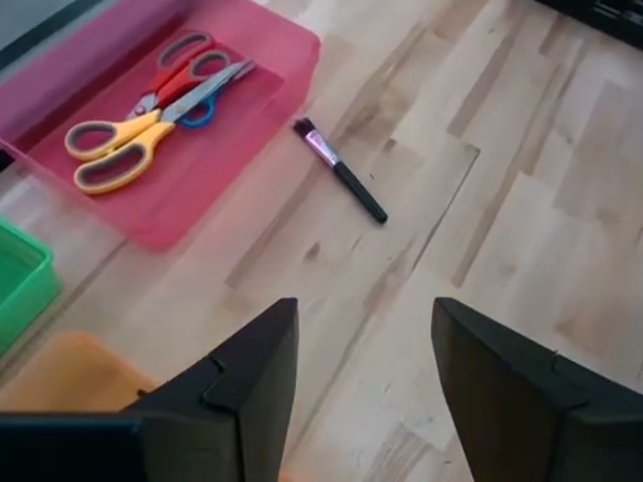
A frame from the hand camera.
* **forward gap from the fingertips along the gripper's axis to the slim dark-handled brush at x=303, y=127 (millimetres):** 368
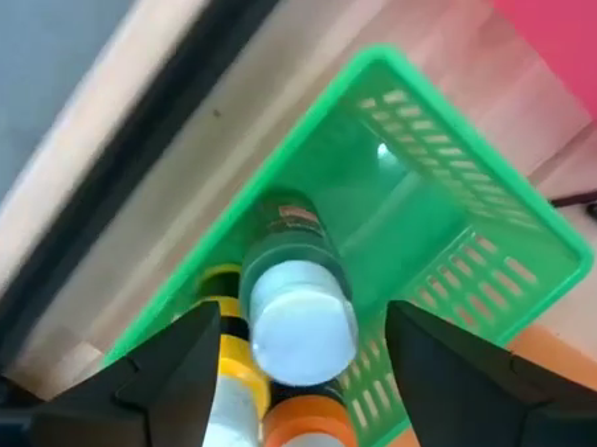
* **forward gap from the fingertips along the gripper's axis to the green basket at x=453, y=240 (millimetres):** 94
